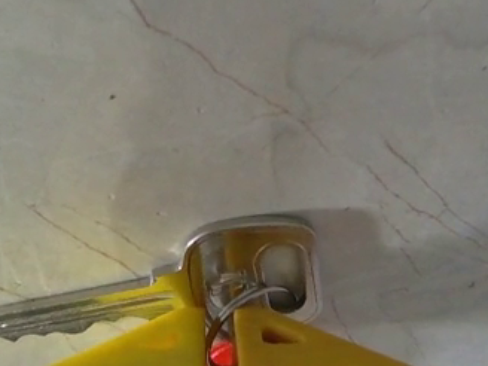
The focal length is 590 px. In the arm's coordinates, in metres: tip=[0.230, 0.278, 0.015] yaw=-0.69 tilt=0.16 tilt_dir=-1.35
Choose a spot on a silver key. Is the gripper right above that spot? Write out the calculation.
Silver key: pixel (98, 308)
Going straight down, the gripper lands at: (216, 320)
Offset right in the picture ≈ -0.018 m
Offset up in the picture ≈ 0.006 m
Picture right, in the arm's axes = (cos(yaw), sin(yaw)) = (cos(-0.69), sin(-0.69)) = (0.771, -0.637)
Picture up, in the arm's axes = (-sin(yaw), cos(yaw)) = (0.637, 0.771)
Move = offset right × picture right + offset up × picture up = -0.018 × (0.771, -0.637) + 0.006 × (0.637, 0.771) = (-0.010, 0.016) m
Target = tip + move = (0.230, 0.278) + (-0.010, 0.016) = (0.220, 0.294) m
Length of the move = √((-0.010)² + 0.016²) = 0.019 m
Lined up (within 0.02 m)? 0.019 < 0.02, so yes
